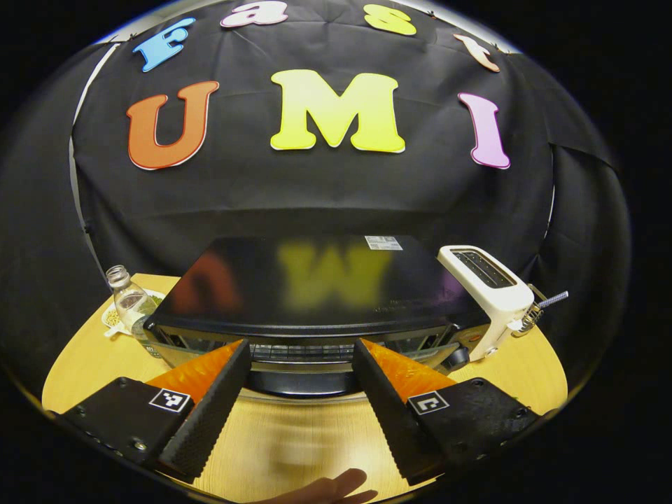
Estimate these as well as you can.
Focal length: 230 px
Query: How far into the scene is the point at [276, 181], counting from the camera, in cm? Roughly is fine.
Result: 48
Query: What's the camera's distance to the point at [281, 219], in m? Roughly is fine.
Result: 0.51
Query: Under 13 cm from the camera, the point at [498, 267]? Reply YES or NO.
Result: NO
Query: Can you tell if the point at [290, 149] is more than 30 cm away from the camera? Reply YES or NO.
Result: YES
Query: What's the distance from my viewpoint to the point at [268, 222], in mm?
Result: 514
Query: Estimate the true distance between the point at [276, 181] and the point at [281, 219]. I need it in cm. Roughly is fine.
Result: 10
